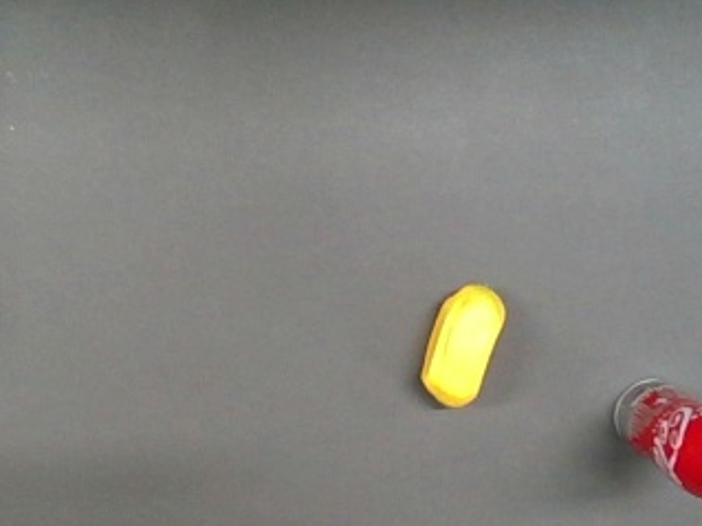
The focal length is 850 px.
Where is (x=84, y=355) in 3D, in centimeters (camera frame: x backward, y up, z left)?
(-59.2, -6.6, 19.0)

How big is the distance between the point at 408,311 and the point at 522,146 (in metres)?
0.14

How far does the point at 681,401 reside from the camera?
0.55 meters

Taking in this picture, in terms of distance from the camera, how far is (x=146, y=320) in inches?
23.33

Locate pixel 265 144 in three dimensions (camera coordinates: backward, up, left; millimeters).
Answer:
(-589, 80, 59)

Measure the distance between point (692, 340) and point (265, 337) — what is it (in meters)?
0.30

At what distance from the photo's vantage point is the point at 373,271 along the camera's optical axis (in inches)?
23.43

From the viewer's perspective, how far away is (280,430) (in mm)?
599

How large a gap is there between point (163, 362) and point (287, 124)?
0.611 ft

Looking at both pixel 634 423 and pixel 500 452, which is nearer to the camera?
pixel 634 423

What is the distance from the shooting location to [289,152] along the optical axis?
0.59 meters

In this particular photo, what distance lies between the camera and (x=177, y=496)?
1.967 ft

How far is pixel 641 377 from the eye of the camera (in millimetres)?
604

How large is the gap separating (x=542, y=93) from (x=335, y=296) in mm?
194

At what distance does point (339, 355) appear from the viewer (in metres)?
0.60

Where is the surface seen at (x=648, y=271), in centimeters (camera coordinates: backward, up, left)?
(-60.1, -0.7, -20.5)

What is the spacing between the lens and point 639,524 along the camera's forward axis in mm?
610

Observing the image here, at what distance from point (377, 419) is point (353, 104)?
8.61 inches

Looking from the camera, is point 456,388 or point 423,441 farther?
point 423,441

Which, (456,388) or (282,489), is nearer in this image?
(456,388)
